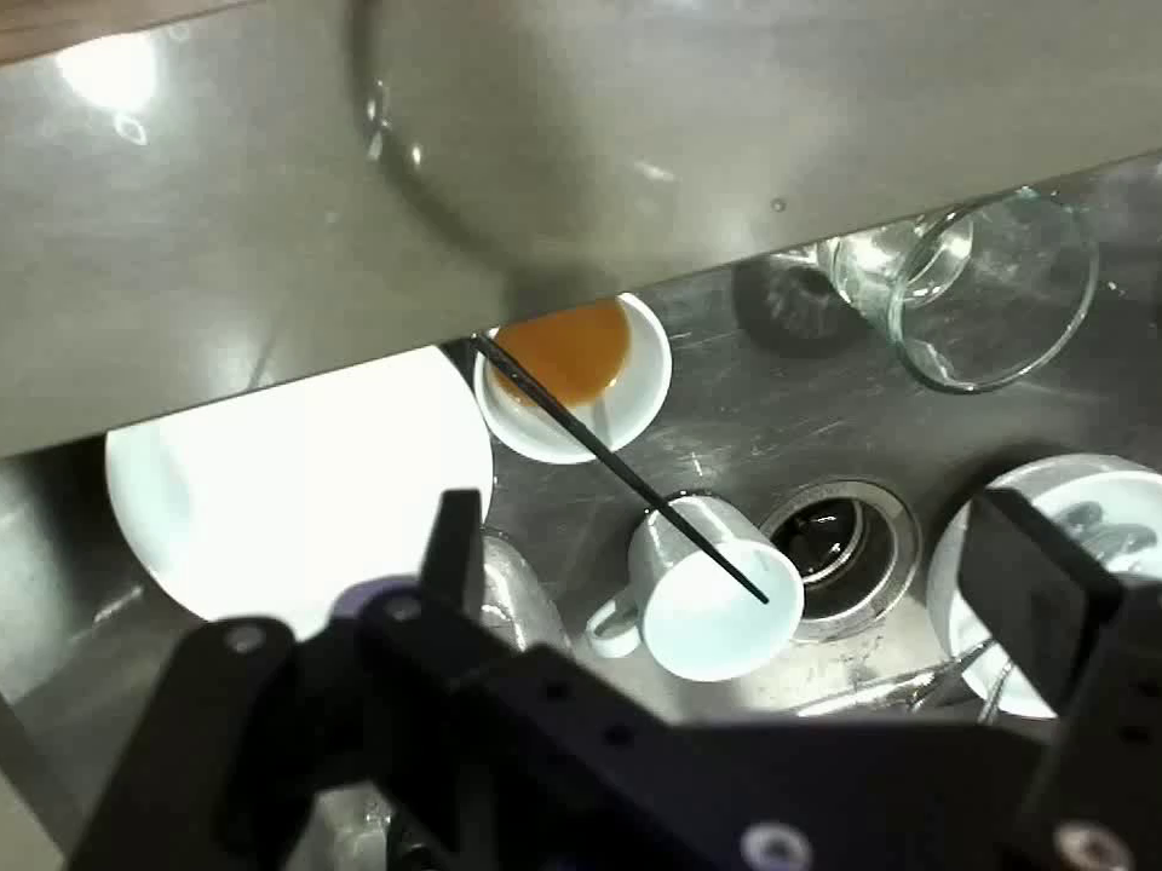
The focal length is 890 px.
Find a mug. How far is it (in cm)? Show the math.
Pixel: (683, 612)
Edge pixels: (668, 670), (747, 519)
Size in pixels = sqrt((747 - 668)^2 + (670 - 519)^2) = 170 px
True size: about 9.8 cm
Distance from the camera = focal length * true size / size in pixels = 890 * 9.8 / 170 = 51.3 cm
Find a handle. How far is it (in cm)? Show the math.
Pixel: (613, 645)
Edge pixels: (594, 651), (635, 610)
Size in pixels = sqrt((635 - 594)^2 + (651 - 610)^2) = 58 px
True size: about 3.4 cm
Distance from the camera = focal length * true size / size in pixels = 890 * 3.4 / 58 = 52.2 cm
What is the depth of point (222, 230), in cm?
23.9
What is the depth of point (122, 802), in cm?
8.3
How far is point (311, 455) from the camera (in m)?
0.430
